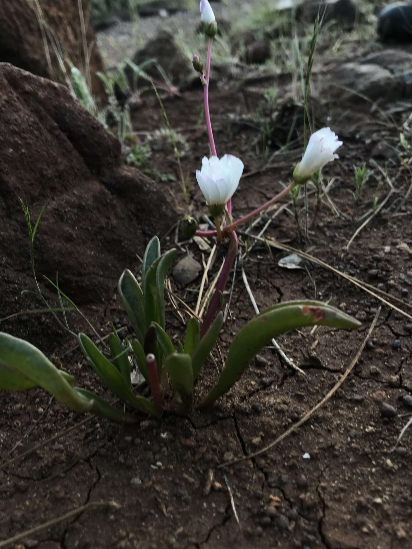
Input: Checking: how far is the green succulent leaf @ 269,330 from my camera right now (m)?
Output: 0.226 metres
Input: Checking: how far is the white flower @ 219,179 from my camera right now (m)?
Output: 0.226 metres
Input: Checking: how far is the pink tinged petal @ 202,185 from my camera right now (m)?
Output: 0.228 metres
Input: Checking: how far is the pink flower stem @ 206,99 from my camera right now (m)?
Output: 0.258 metres
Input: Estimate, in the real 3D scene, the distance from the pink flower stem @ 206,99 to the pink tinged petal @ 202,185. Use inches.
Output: 1.8 inches
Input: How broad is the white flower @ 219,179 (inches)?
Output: 0.7 inches
